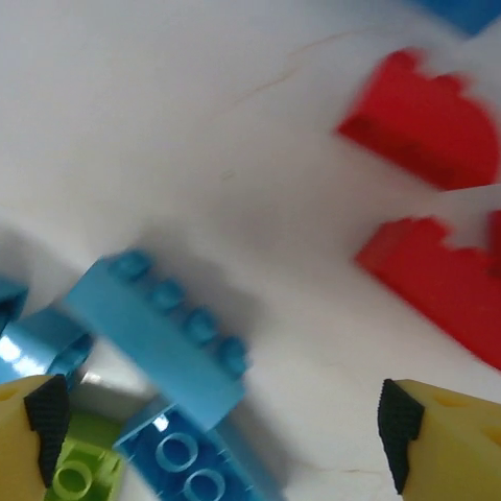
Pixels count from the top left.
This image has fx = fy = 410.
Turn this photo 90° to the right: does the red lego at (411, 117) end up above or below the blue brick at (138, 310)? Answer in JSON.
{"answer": "below"}
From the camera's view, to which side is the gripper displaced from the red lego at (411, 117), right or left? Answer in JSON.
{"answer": "left"}
